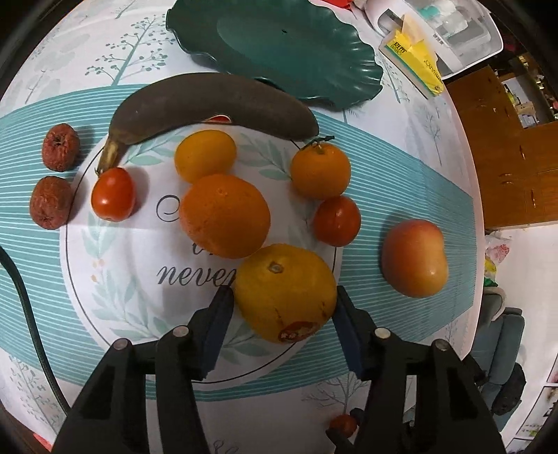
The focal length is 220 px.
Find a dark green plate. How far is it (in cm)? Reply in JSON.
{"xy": [324, 60], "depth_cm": 16.8}
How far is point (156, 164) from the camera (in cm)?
11.3
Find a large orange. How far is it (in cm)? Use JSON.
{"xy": [225, 216], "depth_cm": 9.3}
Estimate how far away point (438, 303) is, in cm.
22.2
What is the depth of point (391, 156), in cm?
19.6
